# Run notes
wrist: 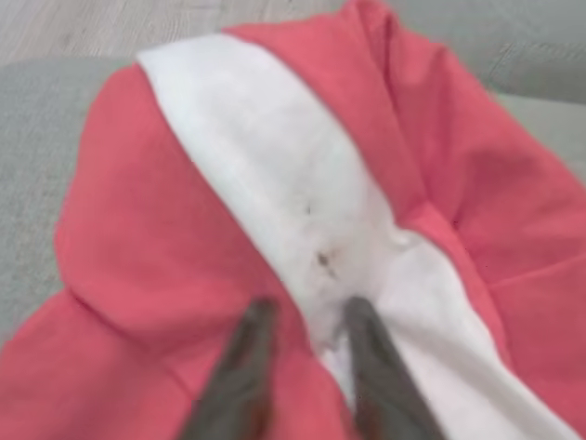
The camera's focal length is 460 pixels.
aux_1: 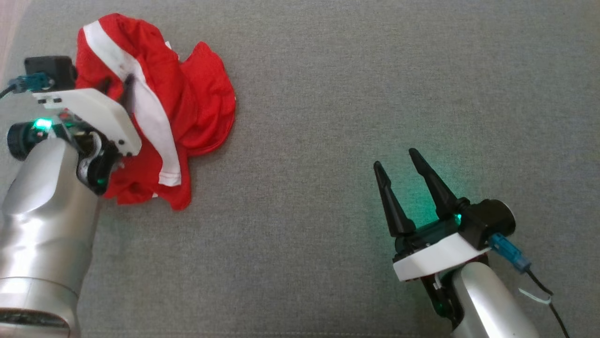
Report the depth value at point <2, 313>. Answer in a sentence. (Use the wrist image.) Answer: From where the picture was taken, point <2, 313> is about 16.5 cm away.
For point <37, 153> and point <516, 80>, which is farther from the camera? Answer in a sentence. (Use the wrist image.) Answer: Of point <37, 153> and point <516, 80>, the one with the larger depth is point <516, 80>.
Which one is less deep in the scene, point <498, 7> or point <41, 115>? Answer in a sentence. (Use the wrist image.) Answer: Of point <498, 7> and point <41, 115>, the camera is closer to point <41, 115>.
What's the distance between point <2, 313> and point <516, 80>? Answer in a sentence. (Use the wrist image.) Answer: A straight line from point <2, 313> to point <516, 80> would be 41.8 cm long.
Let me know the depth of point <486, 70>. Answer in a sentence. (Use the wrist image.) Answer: The distance from the camera to point <486, 70> is 41.6 cm.
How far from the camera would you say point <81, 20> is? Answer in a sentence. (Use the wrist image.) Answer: By my estimate, point <81, 20> is 88.7 cm from the camera.
